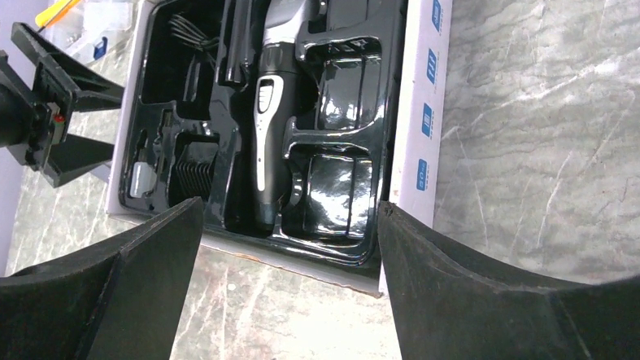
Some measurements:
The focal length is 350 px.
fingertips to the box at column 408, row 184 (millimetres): 59
